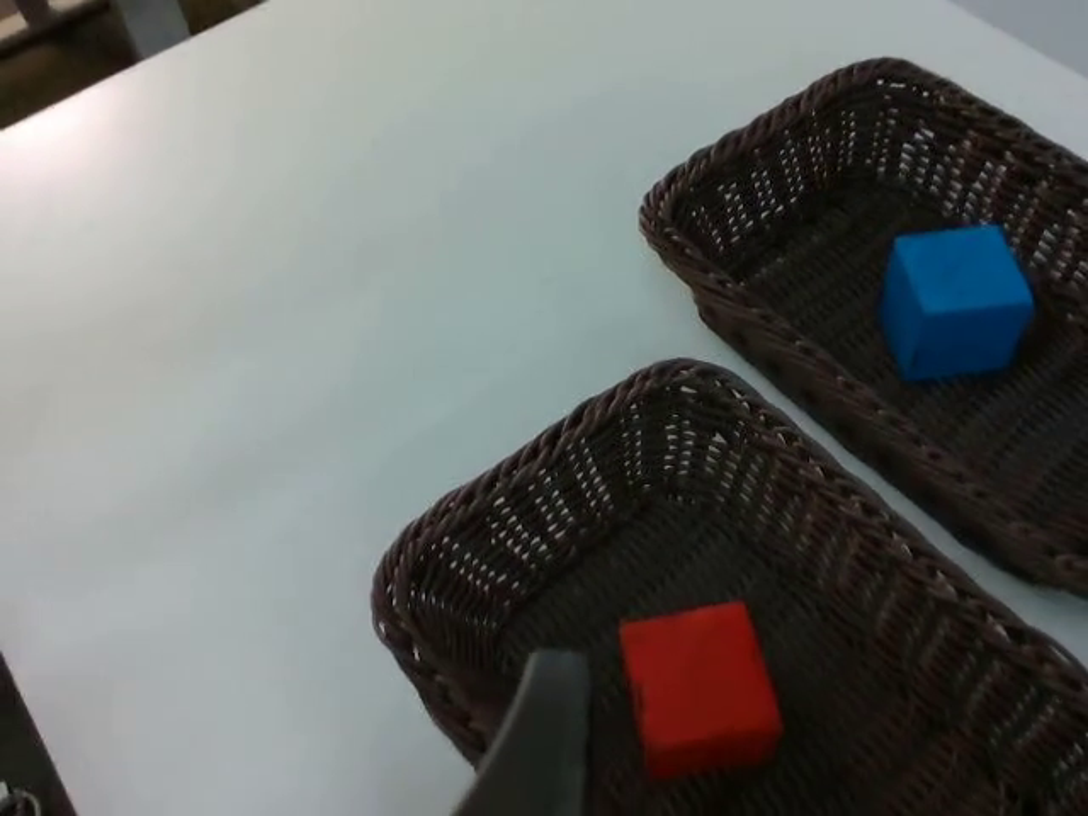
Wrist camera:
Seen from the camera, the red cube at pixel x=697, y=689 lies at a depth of 385 millimeters.
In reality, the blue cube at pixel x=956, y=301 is 74 millimeters wide.
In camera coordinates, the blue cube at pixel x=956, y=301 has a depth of 468 millimeters.
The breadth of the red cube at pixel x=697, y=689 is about 51 millimeters.
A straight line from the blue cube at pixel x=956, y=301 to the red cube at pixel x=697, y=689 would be 217 millimeters long.
